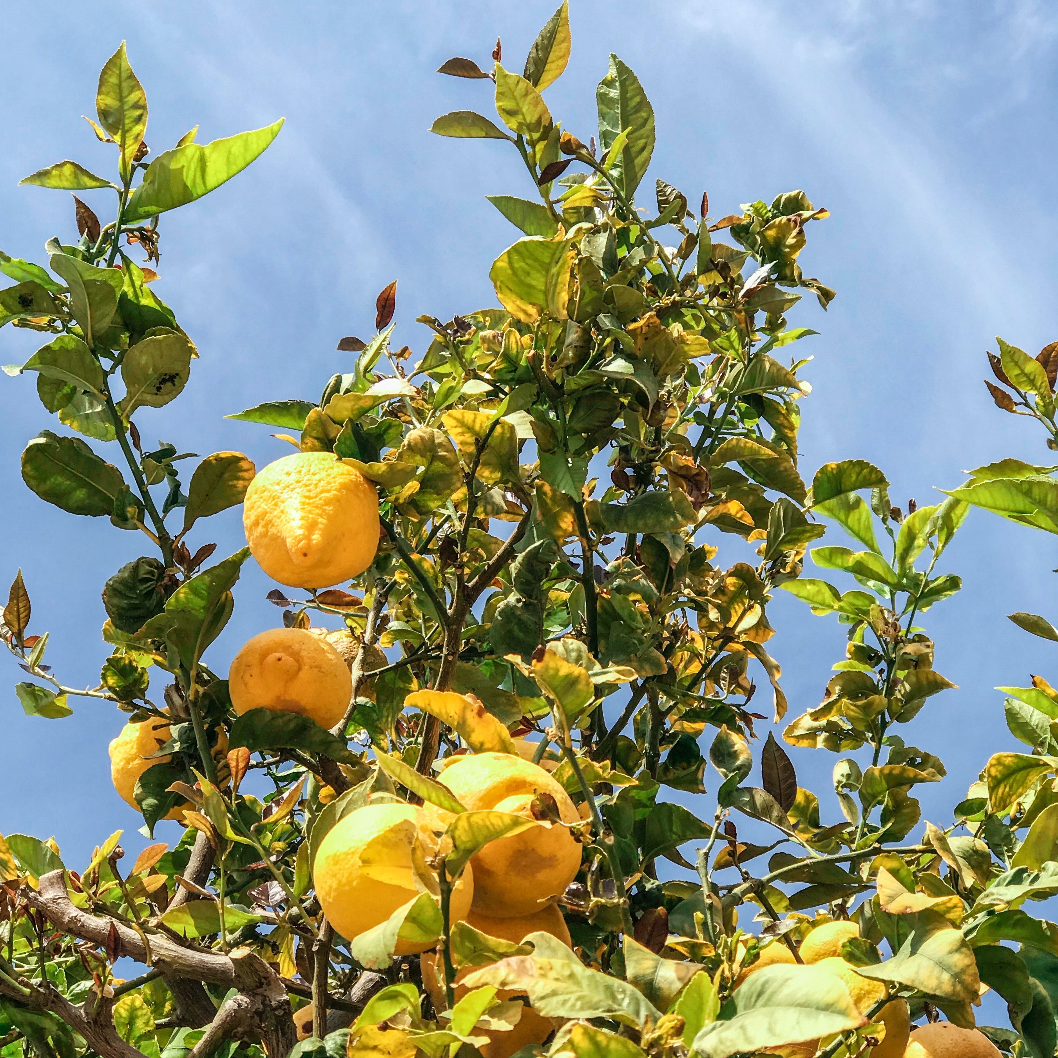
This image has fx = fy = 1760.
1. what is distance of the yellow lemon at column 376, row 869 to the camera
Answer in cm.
Approx. 79.7 cm
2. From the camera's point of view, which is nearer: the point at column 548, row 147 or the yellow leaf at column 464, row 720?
The yellow leaf at column 464, row 720
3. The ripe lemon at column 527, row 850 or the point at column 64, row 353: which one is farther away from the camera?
The point at column 64, row 353
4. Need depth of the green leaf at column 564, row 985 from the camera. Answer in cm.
Approx. 75.1 cm
